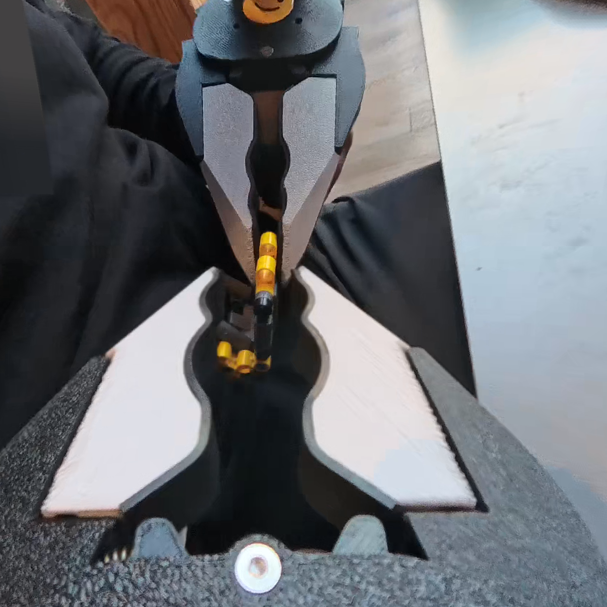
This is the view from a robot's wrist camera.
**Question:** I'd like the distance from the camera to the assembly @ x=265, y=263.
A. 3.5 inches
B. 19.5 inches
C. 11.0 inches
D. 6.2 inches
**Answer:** D

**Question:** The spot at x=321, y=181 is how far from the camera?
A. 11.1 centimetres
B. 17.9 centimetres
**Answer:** B

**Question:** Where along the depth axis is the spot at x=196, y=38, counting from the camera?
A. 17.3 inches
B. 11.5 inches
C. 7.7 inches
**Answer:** C

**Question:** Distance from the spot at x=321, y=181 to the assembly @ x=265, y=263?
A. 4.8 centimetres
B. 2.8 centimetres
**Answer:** A

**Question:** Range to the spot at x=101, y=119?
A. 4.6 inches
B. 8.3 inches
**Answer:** B

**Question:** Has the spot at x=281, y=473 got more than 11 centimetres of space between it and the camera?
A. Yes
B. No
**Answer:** A

